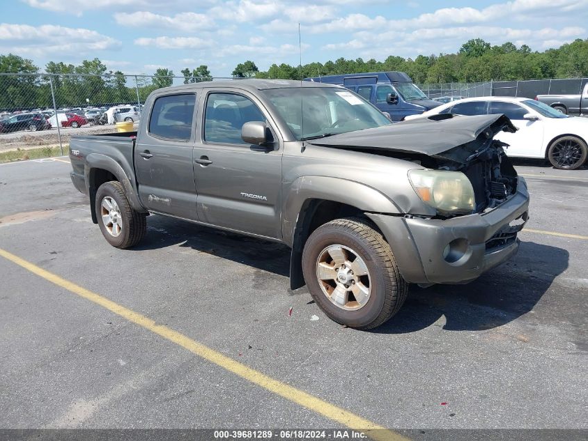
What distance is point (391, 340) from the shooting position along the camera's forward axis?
3633mm

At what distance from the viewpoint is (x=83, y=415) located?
2948 millimetres

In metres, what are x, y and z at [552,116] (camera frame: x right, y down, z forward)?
(5.61, -2.26, 10.77)

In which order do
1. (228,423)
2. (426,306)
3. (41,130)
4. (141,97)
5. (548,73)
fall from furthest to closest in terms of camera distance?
(548,73), (41,130), (141,97), (426,306), (228,423)

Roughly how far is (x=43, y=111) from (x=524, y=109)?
18951mm

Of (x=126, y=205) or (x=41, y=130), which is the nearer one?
(x=126, y=205)

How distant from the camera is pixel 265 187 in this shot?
4.21m

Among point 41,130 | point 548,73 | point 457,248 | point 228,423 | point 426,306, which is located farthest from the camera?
point 548,73

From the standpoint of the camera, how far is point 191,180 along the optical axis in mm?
4855

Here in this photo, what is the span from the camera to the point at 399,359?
3.37 m

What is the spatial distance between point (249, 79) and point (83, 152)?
8.76 feet

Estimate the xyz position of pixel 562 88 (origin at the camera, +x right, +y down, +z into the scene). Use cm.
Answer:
(1676, -822, 3092)

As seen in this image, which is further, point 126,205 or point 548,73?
point 548,73

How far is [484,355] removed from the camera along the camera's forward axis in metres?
3.36

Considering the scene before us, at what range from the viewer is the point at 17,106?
18.8 meters

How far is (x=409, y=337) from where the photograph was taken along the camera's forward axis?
12.0 ft

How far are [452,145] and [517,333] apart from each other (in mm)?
1457

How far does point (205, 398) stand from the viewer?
3.06 m

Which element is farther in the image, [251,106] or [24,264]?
[24,264]

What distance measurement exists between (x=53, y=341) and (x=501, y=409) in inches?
127

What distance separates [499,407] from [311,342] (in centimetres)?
135

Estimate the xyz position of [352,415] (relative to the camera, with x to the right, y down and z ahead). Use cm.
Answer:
(34, 111, 283)

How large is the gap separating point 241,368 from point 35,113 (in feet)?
80.6
